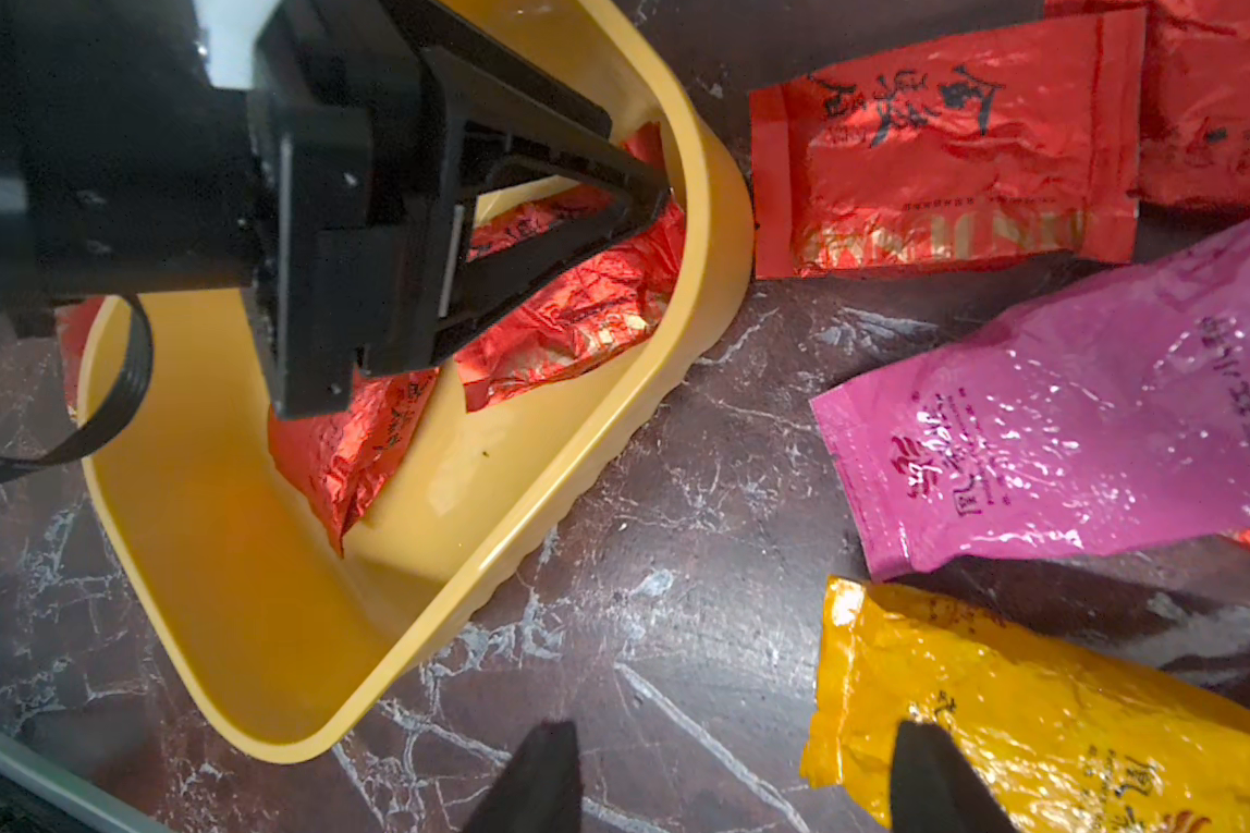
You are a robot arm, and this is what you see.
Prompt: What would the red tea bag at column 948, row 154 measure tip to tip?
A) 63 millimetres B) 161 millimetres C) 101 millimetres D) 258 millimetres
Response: C

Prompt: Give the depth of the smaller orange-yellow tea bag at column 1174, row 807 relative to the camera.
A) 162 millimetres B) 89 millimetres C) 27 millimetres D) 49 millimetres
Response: A

